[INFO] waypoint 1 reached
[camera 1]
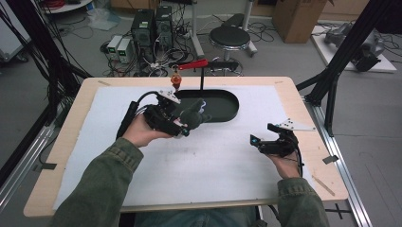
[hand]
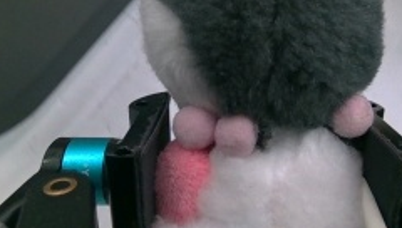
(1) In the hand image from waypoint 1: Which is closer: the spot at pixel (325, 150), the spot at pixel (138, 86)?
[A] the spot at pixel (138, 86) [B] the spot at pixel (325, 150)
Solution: B
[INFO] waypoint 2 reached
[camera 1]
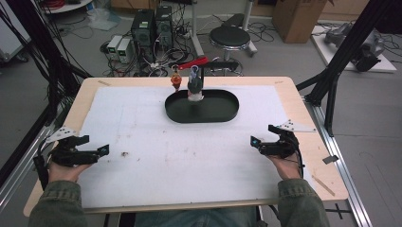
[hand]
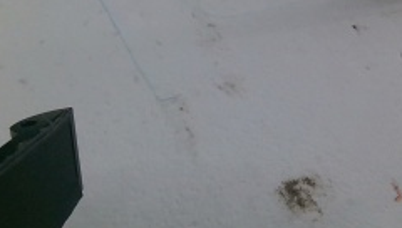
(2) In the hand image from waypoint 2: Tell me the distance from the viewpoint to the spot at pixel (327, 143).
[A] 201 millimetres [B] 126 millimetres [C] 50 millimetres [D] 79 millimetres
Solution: A
